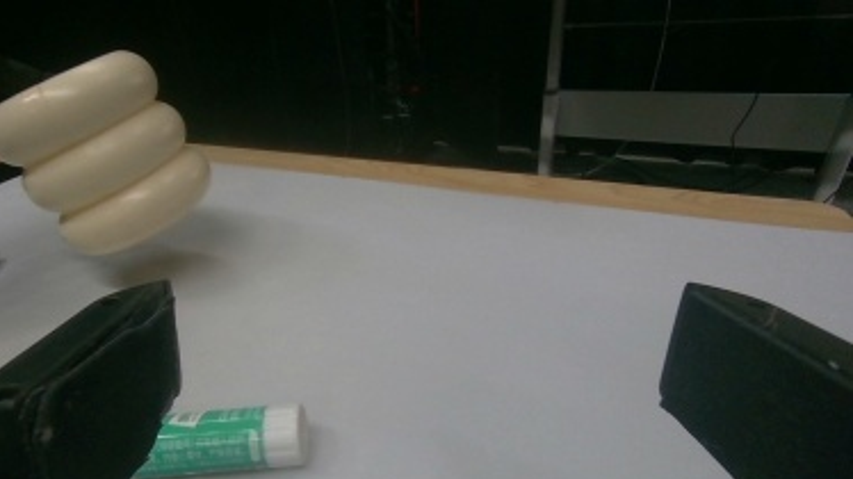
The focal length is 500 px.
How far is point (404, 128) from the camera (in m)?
1.965
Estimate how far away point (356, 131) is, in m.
1.667
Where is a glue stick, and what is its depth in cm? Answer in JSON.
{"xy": [249, 439], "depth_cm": 19.8}
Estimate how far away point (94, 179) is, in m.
0.276
